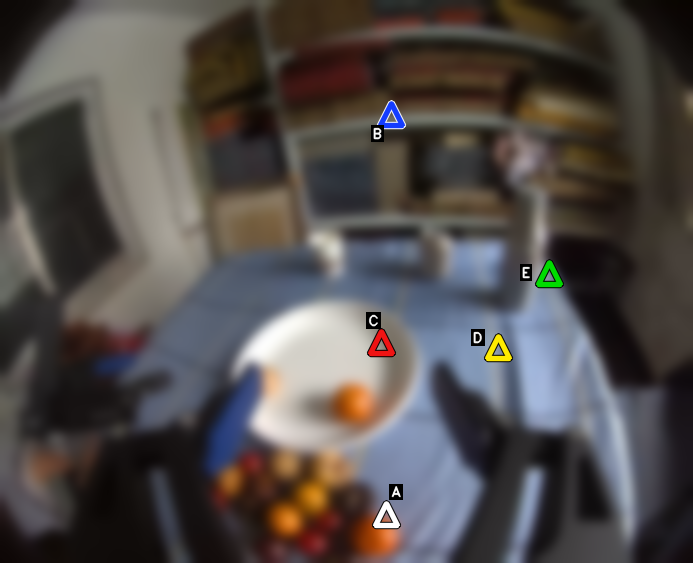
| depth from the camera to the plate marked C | 38.9 centimetres |
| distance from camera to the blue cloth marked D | 34.9 centimetres |
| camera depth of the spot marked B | 101.7 centimetres |
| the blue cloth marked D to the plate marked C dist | 18.0 centimetres |
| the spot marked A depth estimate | 20.3 centimetres |
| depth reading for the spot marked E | 43.0 centimetres |
